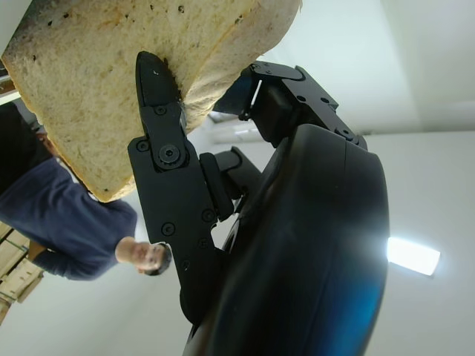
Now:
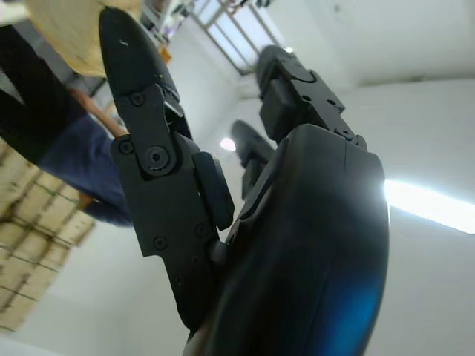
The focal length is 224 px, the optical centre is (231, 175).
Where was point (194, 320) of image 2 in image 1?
on the gripper
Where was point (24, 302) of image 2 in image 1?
out of view
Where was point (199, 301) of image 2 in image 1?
on the gripper
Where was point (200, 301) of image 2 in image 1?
on the gripper
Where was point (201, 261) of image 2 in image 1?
on the gripper
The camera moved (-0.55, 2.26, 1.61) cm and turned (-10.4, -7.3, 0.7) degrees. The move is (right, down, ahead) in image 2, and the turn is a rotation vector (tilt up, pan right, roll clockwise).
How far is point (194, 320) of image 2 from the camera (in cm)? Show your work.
Same point in image 1: it moves with the camera, so can't triangulate
Depth ≈ 7.1 cm
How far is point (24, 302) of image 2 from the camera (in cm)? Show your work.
Same point in image 1: out of view, so can't triangulate
Depth ≈ 233.2 cm
